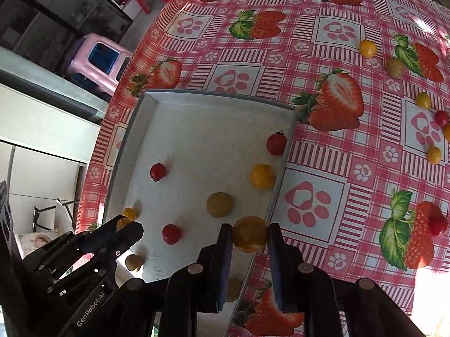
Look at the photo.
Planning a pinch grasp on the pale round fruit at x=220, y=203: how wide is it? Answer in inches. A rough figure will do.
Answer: About 1 inch
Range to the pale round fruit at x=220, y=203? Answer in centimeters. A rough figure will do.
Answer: About 19 centimeters
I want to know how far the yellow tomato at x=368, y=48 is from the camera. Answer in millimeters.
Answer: About 178 millimeters
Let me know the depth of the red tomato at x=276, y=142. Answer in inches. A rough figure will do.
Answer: About 8 inches
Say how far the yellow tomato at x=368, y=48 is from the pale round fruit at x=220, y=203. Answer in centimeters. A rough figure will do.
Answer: About 25 centimeters
